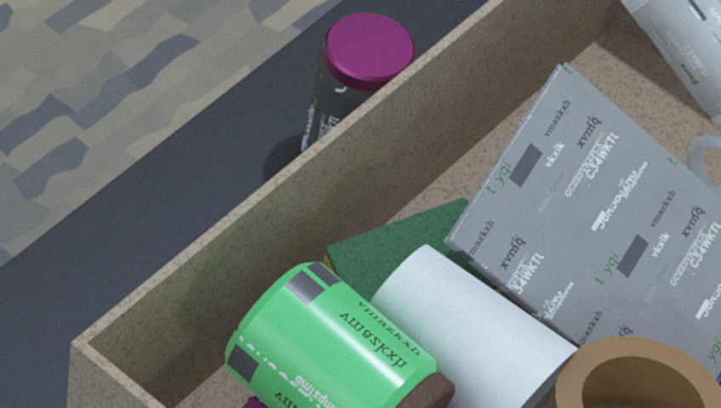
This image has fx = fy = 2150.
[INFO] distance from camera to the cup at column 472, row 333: 127 cm
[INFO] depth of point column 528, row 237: 134 cm
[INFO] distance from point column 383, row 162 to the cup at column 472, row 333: 20 cm
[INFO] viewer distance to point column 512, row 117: 159 cm
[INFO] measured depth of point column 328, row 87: 146 cm
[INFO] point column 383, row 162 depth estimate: 143 cm
